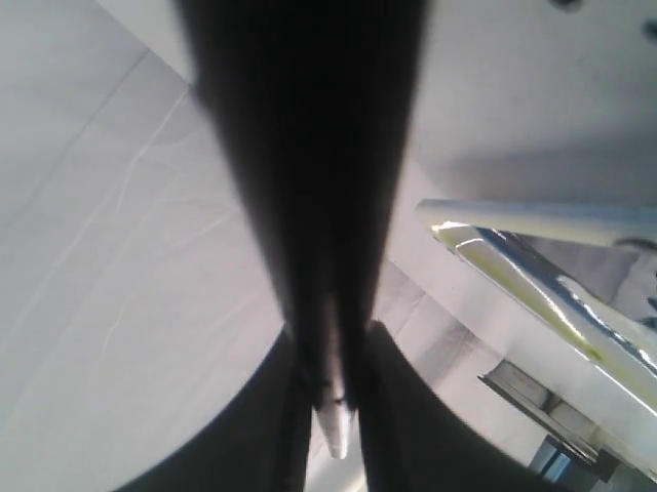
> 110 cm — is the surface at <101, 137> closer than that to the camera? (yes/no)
Yes.
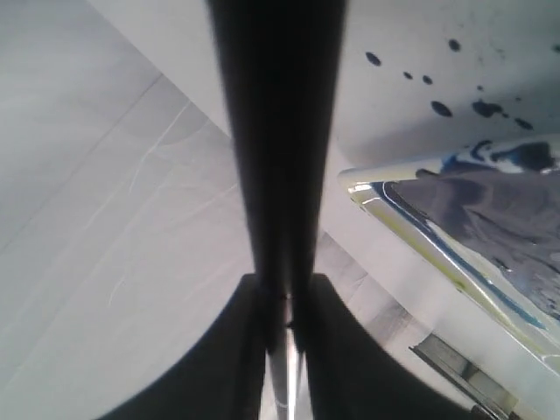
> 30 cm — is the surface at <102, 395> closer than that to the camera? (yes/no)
No.
